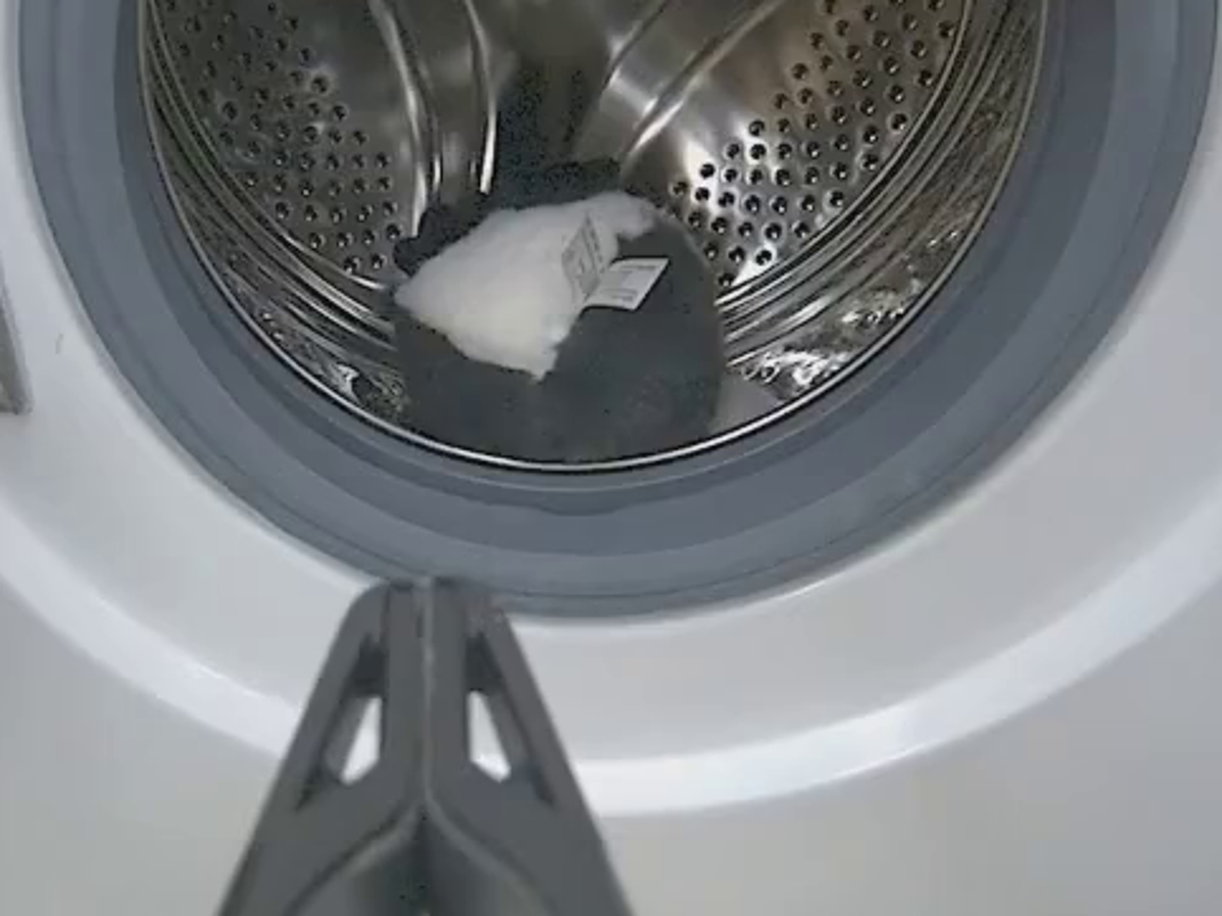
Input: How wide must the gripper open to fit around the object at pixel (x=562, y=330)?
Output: 135mm
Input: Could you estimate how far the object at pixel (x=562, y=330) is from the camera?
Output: 496mm
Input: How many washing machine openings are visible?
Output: Just one.
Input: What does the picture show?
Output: A dark gray gripper is in front of an open white washing machine with a gray and white fluffy fabric item inside its metal drum.
